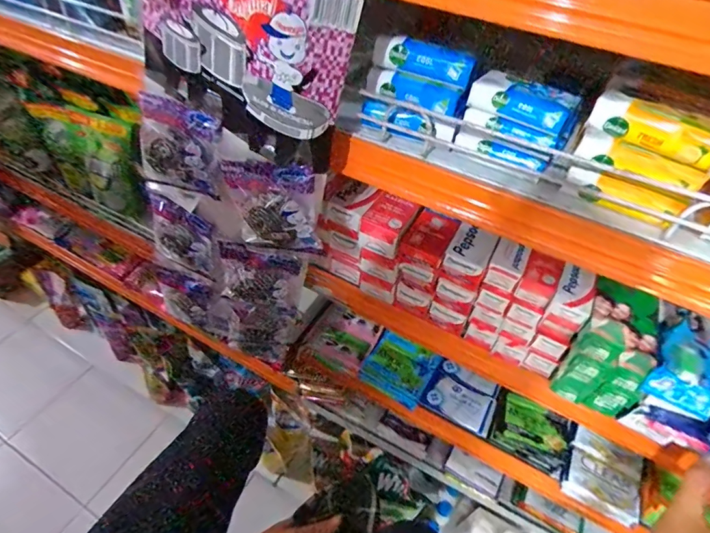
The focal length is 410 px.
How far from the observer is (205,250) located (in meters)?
0.495

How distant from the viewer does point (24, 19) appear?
641mm

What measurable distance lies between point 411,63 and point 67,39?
520 millimetres

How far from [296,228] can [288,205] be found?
26 mm

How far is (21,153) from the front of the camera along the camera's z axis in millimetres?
1017

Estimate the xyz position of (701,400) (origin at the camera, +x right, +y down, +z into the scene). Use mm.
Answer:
(291, 112, 345)

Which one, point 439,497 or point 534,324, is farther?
point 439,497

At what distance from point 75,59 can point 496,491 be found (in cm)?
95.2

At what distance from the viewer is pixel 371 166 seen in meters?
0.394

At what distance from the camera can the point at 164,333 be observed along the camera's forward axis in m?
1.124

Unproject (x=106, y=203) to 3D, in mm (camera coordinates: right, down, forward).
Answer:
(-529, -134, 875)

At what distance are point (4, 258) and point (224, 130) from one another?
1.395m

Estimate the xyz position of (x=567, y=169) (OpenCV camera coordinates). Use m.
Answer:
(0.169, -0.077, 0.326)

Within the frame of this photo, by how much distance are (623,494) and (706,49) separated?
0.532 metres

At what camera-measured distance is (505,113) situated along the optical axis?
329mm

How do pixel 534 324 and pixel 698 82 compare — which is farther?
pixel 534 324

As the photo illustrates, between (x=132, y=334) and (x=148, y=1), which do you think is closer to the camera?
(x=148, y=1)

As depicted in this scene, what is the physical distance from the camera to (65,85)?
776mm

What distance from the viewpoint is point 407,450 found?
28.79 inches

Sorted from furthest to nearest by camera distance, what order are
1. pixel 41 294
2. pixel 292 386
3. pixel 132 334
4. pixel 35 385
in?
pixel 35 385 → pixel 41 294 → pixel 132 334 → pixel 292 386

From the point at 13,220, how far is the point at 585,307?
1533 millimetres

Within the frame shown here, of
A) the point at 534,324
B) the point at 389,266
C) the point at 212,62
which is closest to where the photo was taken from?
the point at 212,62

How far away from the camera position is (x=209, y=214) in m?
0.464
